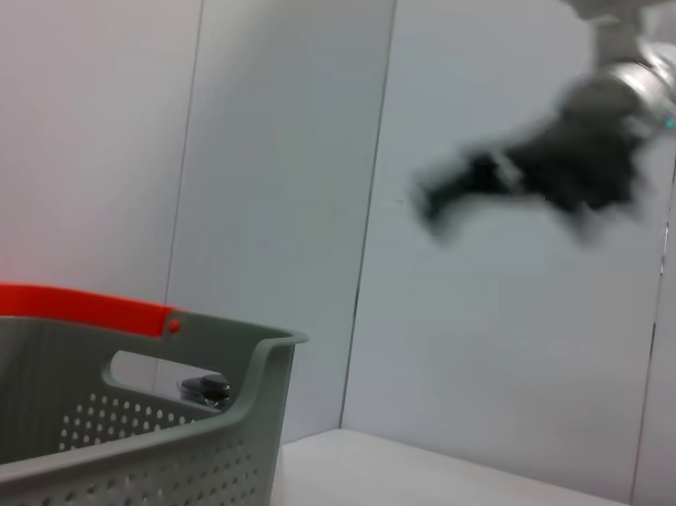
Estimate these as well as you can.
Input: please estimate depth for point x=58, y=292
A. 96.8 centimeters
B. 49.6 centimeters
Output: B. 49.6 centimeters
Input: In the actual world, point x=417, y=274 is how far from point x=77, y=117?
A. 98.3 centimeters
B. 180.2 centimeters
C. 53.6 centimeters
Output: C. 53.6 centimeters
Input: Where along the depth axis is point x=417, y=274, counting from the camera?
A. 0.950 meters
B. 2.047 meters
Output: A. 0.950 meters
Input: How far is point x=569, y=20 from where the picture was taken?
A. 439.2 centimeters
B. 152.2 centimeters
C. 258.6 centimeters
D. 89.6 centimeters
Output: D. 89.6 centimeters
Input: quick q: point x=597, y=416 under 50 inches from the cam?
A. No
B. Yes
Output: B. Yes
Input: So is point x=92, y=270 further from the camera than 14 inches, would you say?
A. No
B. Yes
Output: B. Yes
